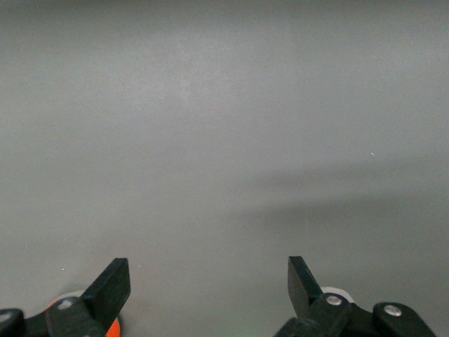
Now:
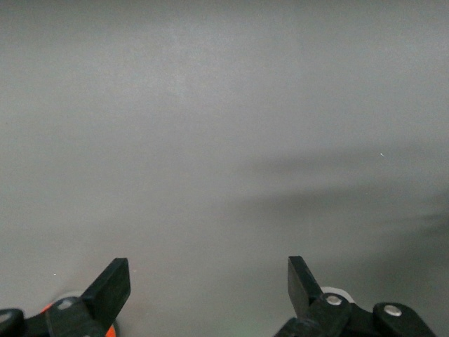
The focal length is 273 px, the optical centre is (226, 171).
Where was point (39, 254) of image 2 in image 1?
[47, 250]
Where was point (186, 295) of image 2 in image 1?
[188, 292]
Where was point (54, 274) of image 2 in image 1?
[60, 270]
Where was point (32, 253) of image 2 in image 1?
[40, 250]
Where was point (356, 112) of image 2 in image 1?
[348, 114]
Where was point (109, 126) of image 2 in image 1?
[117, 127]
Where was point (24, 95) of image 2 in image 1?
[40, 98]
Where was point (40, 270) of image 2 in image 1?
[47, 266]
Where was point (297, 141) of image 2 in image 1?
[293, 141]
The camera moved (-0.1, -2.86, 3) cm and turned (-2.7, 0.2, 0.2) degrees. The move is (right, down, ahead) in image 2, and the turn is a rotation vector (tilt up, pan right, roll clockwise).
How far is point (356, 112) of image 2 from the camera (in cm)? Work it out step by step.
In image 1: (348, 114)
Lens distortion: small
Corrected for the turn = (348, 114) rotated by (2.7, -0.2, -0.2) degrees = (348, 100)
Disparity in y = 100 - 112 = -12 px
Pixels from centre = 100 - 171 = -71 px
Depth = (focal length * move down - pixels from centre * move ahead) / disparity = (273 * (-2.86) - (-71) * 3) / (-12) = (-780.78 - (-213)) / (-12) = -567.78 / (-12) = 47.3 cm
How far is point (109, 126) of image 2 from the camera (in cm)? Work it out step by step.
In image 1: (117, 127)
Lens distortion: small
Corrected for the turn = (117, 127) rotated by (2.7, -0.2, -0.2) degrees = (115, 114)
Disparity in y = 114 - 126 = -12 px
Pixels from centre = 114 - 171 = -57 px
Depth = (focal length * move down - pixels from centre * move ahead) / disparity = (273 * (-2.86) - (-57) * 3) / (-12) = (-780.78 - (-171)) / (-12) = -609.78 / (-12) = 50.8 cm
